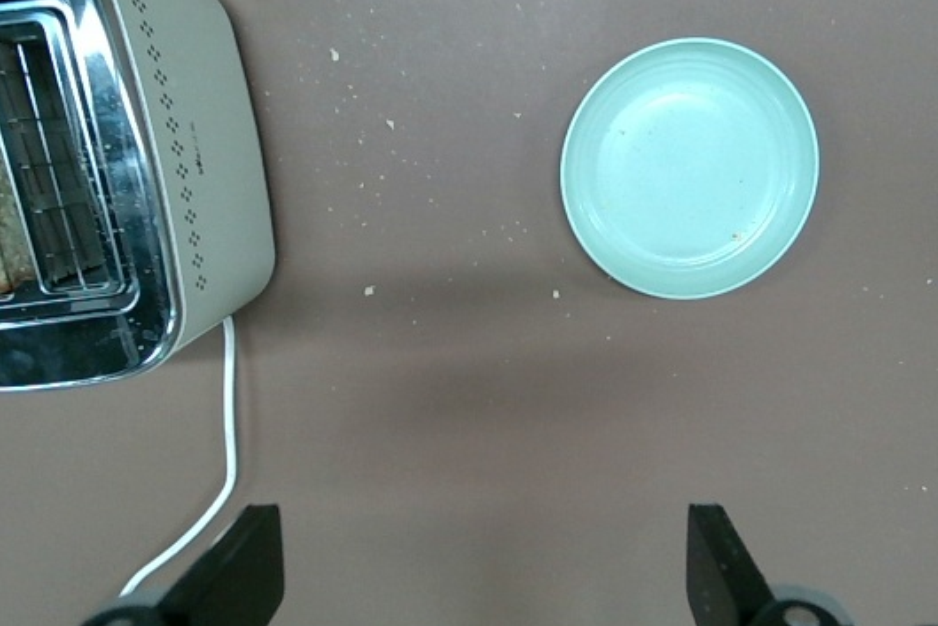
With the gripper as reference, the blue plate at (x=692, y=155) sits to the right.
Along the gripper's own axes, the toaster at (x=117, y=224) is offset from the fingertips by 20.7 centimetres to the left, 6.3 centimetres up and 20.1 centimetres forward.
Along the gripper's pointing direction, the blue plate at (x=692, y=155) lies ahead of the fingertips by 38.3 centimetres.
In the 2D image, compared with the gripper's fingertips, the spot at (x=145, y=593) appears lower.
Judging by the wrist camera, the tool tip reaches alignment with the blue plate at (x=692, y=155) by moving up.
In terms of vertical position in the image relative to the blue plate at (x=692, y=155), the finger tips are further down.
